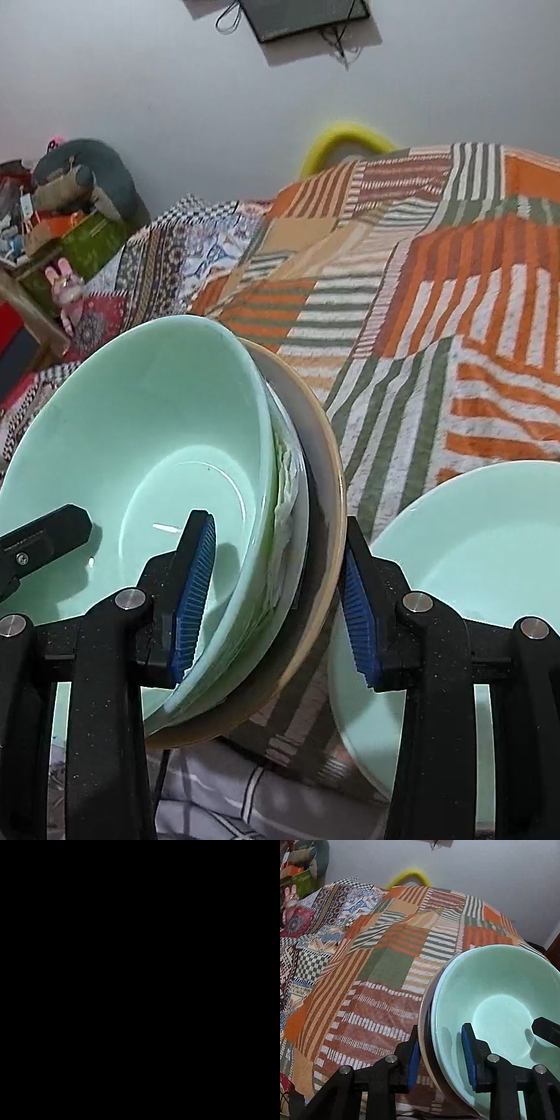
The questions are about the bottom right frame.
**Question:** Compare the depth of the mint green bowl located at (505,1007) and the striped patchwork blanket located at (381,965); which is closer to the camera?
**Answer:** the mint green bowl

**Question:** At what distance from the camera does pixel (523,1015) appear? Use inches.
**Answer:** 5 inches

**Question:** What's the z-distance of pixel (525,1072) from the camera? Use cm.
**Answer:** 6 centimetres

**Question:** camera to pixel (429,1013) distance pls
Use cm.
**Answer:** 10 centimetres

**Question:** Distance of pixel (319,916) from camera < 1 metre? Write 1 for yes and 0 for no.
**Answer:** 1

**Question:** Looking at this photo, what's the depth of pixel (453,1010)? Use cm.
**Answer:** 12 centimetres

